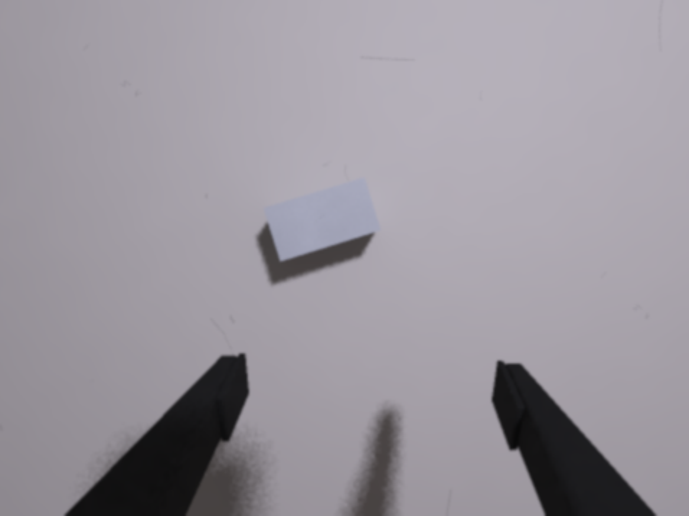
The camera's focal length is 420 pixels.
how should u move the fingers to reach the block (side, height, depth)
left 0.021m, up 0.024m, forward 0.066m
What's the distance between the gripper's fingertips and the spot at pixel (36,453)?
0.177m
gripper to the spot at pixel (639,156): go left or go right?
right
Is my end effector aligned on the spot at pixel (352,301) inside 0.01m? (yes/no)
no
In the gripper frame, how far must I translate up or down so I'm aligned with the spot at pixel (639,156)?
up 0.043m
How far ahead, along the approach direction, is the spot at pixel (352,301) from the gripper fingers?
0.079m
